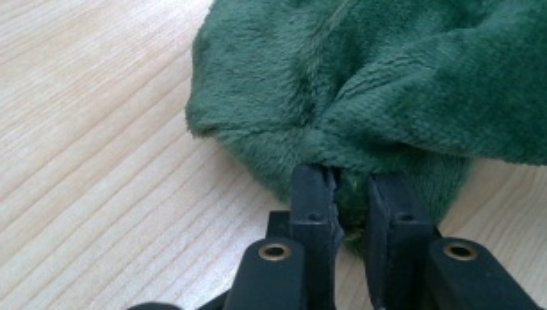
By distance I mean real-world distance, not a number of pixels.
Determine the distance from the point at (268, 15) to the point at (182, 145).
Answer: About 6.7 centimetres, straight-line.
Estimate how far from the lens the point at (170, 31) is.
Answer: The camera is 18.5 centimetres from the point at (170, 31).
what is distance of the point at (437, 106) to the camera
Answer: It's roughly 7.9 centimetres from the lens.
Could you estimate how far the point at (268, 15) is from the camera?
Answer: Maybe 11.1 centimetres.
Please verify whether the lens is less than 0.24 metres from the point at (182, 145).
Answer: Yes.
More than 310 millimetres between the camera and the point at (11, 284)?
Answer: No.
